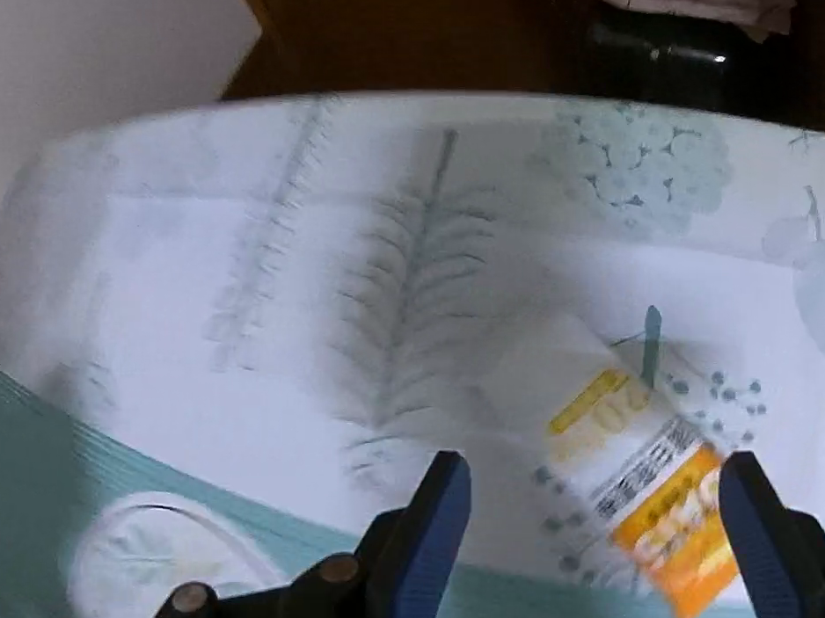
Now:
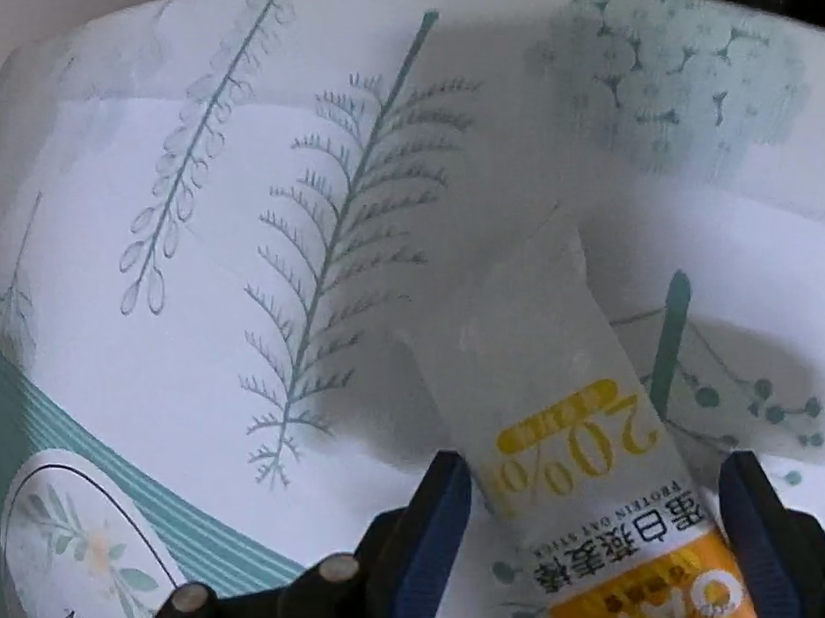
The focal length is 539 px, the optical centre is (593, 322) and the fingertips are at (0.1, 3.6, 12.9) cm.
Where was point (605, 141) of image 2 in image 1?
[591, 221]
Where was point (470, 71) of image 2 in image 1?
[489, 177]
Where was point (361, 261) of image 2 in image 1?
[425, 319]
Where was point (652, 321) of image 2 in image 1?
[636, 341]
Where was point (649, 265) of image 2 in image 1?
[630, 303]
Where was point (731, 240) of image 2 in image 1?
[685, 280]
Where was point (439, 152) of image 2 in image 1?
[474, 238]
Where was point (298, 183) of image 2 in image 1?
[368, 265]
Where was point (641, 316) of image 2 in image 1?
[628, 339]
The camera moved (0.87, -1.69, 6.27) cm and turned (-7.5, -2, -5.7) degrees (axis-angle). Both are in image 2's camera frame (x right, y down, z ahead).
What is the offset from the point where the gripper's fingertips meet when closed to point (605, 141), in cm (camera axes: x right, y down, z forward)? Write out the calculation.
In image 1: (591, 221)
Lens distortion: small
Corrected for the turn = (591, 221) rotated by (7.5, 2, 5.7) degrees = (624, 147)
Parallax in x = 624 - 605 = 19 px
Pixels from centre = 624 - 593 = 31 px
Depth = (focal length · move right - pixels from centre · move ahead) / parallax = (539 · 0.87 - 31 · 6.27) / 19 = (468.93 - 194.37) / 19 = 274.56 / 19 = 14.5 cm
Right of the camera ≈ 0.3 cm
Down from the camera ≈ -5.1 cm
Offset = (right, down, depth) - fingertips = (0.3, -5.1, 14.5) - (0.1, 3.6, 12.9) = (0.2, -8.7, 1.6) cm
Between the fingers? no
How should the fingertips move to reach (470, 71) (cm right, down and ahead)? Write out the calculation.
In image 1: (489, 177)
Lens distortion: too large to triangulate
Estimated depth ≈ 15.2 cm
Right of the camera ≈ -3.8 cm
Down from the camera ≈ -7.8 cm
Offset = (right, down, depth) - fingertips = (-3.8, -7.8, 15.2) - (0.1, 3.6, 12.9) = (-3.9, -11.4, 2.3) cm
Between the fingers? no
